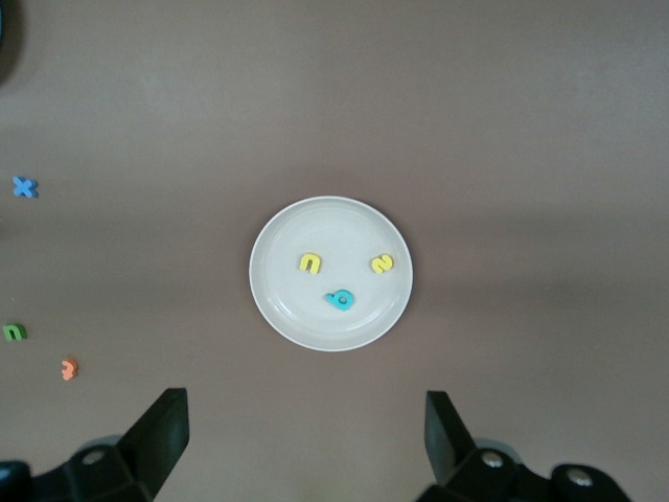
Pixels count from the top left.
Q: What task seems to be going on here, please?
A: Placing small colourful letters onto a plate
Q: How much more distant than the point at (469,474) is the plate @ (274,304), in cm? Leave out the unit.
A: 42.3
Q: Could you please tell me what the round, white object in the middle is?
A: A plate
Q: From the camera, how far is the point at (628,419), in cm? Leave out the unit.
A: 54.0
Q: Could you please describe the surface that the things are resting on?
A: A plain, greyish-brown flat surface
